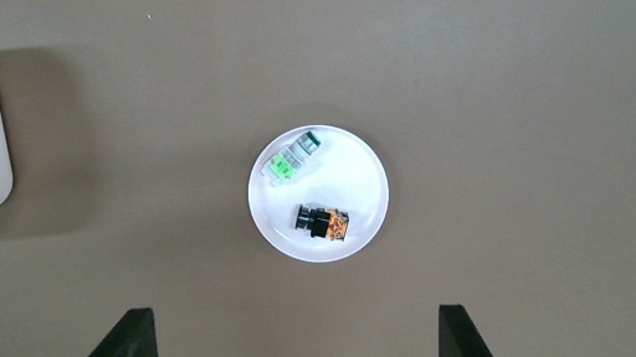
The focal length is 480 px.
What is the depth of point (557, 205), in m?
0.642
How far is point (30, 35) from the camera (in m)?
0.634
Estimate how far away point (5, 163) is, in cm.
63.8
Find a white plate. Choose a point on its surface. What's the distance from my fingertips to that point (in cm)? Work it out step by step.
Where the fingertips would meet: pixel (296, 315), depth ≈ 16.4 cm
White plate: pixel (343, 176), depth ≈ 64.5 cm
Ahead = object depth - fingertip depth = 64.5 - 16.4 = 48.1 cm
Right of the fingertips ≈ 3.1 cm
Down from the fingertips ≈ -1.2 cm
Distance = √(ahead² + right² + down²) = √(48.1² + 3.1² + (-1.2)²) = 48.2 cm
